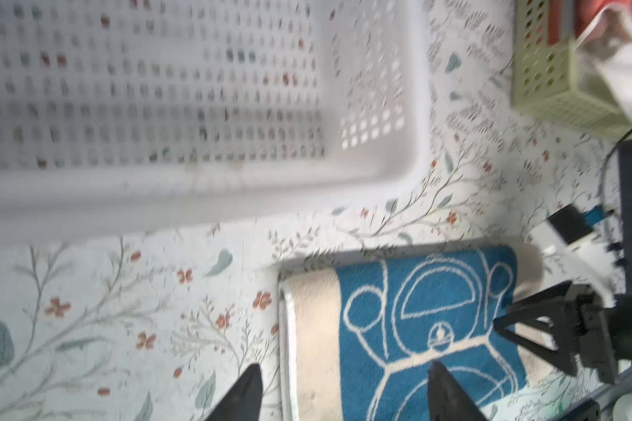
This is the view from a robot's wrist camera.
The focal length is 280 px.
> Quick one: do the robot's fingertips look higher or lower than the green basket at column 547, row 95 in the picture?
lower
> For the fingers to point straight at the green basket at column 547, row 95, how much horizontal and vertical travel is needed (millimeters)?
right 259, up 61
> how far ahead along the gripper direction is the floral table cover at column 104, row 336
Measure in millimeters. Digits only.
96
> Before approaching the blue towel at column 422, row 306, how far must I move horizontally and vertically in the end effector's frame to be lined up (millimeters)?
right 90, down 132
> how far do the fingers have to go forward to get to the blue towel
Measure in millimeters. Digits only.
175
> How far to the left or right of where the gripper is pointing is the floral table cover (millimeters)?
left 183
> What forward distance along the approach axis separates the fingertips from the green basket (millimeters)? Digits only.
313
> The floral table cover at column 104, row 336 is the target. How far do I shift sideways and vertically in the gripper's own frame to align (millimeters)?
left 183, down 84
